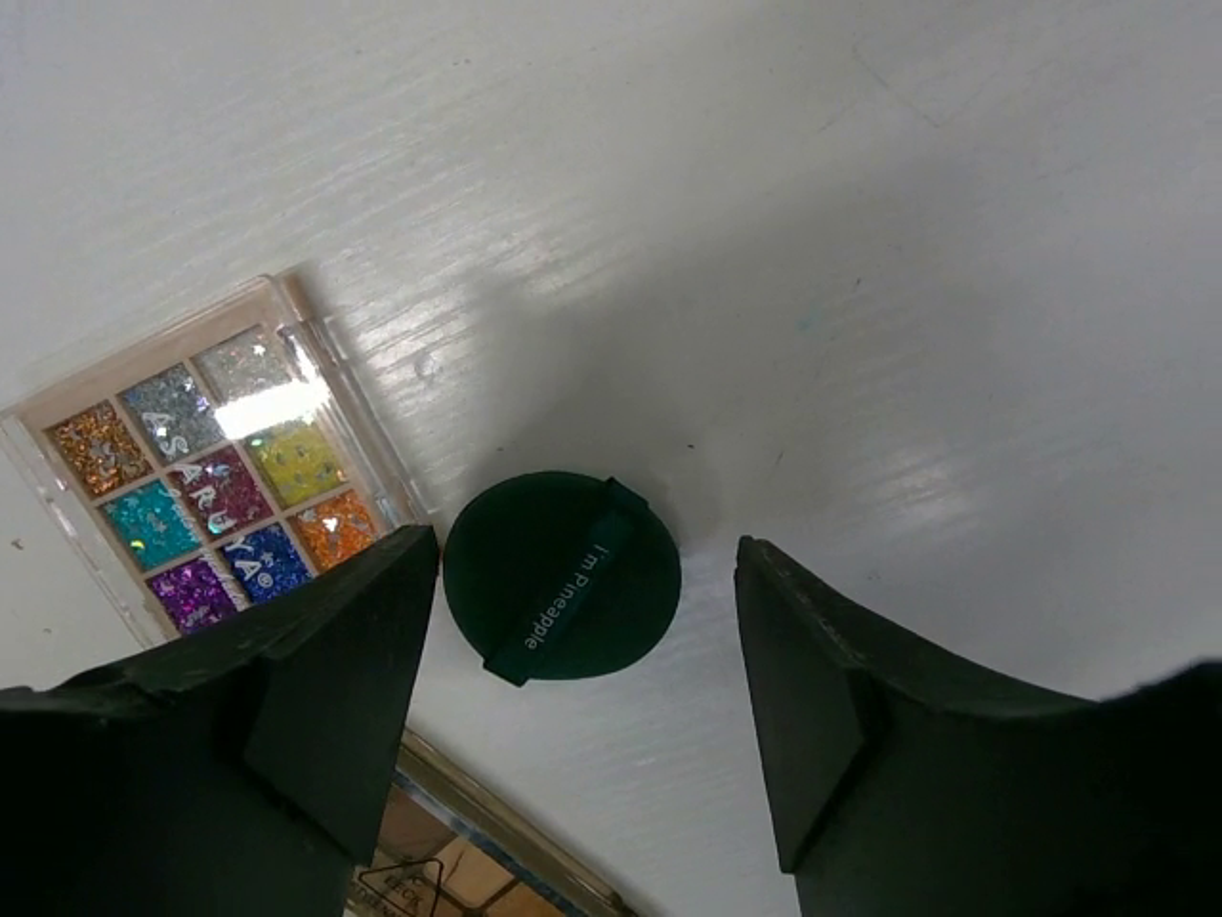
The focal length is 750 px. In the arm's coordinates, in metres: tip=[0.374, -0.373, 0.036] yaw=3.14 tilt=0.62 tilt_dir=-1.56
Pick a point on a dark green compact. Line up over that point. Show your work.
Dark green compact: at (558, 579)
Where the gripper would land: (582, 535)
Gap right in the image ≈ -0.005 m
Gap up in the image ≈ -0.010 m
Image right, in the arm's axes = (cos(yaw), sin(yaw)) = (cos(3.14), sin(3.14)) = (-1.000, 0.002)
Image up, in the arm's axes = (-sin(yaw), cos(yaw)) = (-0.002, -1.000)
Move = gap right * image right + gap up * image up = -0.005 * (-1.000, 0.002) + (-0.010) * (-0.002, -1.000) = (0.005, 0.010) m
New position = tip + move = (0.374, -0.373) + (0.005, 0.010) = (0.379, -0.363) m
Distance to move = sqrt(0.005^2 + 0.010^2) = 0.011 m
Lined up before moving (within 0.02 m)? 0.011 < 0.02, so yes
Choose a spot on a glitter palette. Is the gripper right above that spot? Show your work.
Glitter palette: at (201, 480)
Where the gripper would land: (582, 535)
Gap right in the image ≈ -0.083 m
Gap up in the image ≈ 0.010 m
Image right, in the arm's axes = (cos(yaw), sin(yaw)) = (cos(3.14), sin(3.14)) = (-1.000, 0.002)
Image up, in the arm's axes = (-sin(yaw), cos(yaw)) = (-0.002, -1.000)
Move = gap right * image right + gap up * image up = -0.083 * (-1.000, 0.002) + 0.010 * (-0.002, -1.000) = (0.083, -0.010) m
New position = tip + move = (0.374, -0.373) + (0.083, -0.010) = (0.457, -0.383) m
Distance to move = sqrt(0.083^2 + (-0.010)^2) = 0.084 m
Lined up (within 0.02 m)? 0.084 >= 0.02, so no
